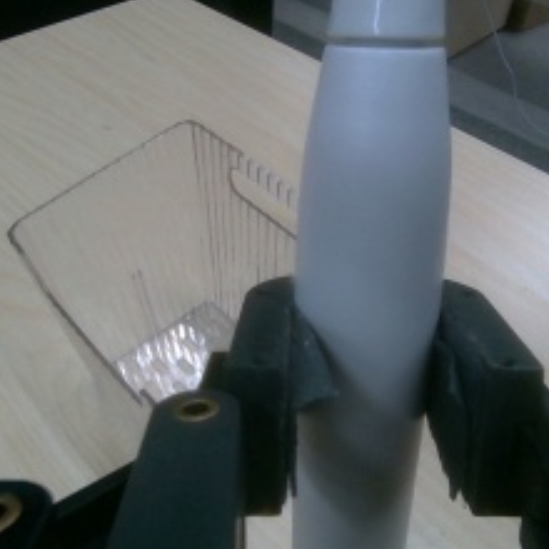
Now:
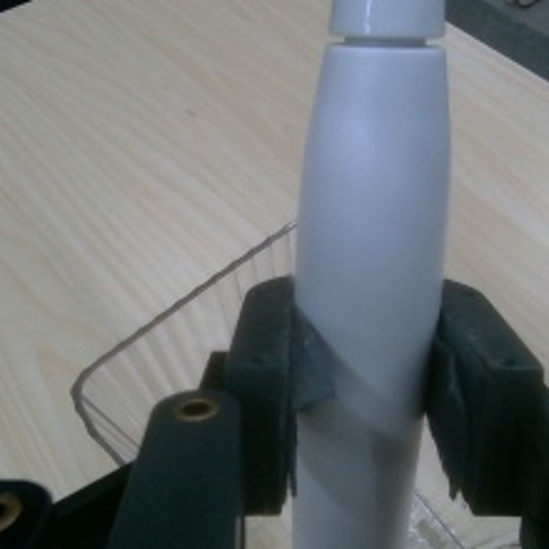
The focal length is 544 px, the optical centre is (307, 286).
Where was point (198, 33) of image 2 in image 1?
[111, 71]
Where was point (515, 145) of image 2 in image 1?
hidden
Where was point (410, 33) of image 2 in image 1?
moved
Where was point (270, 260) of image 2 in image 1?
[170, 224]
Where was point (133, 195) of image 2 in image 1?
[57, 185]
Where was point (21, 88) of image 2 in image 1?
out of view
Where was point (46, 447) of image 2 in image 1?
out of view
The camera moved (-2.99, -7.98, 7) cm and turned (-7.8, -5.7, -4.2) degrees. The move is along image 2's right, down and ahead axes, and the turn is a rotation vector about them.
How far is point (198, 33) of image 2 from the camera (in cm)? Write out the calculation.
Same point in image 1: (111, 71)
Lens distortion: small
With the camera's turn undone = (111, 71) rotated by (7.8, 5.7, 4.2) degrees = (179, -25)
Parallax in y = -25 − 33 = -58 px
Pixels from centre = -25 − 286 = -311 px
Depth = (focal length × move down − pixels from centre × move ahead) ÷ parallax = (544 × (-7.98) − (-311) × 7) ÷ (-58) = (-4341.12 − (-2177)) ÷ (-58) = -2164.12 ÷ (-58) = 37.3 cm
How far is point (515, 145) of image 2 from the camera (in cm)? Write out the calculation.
Same point in image 1: hidden, so can't triangulate
Estimated depth ≈ 32.7 cm
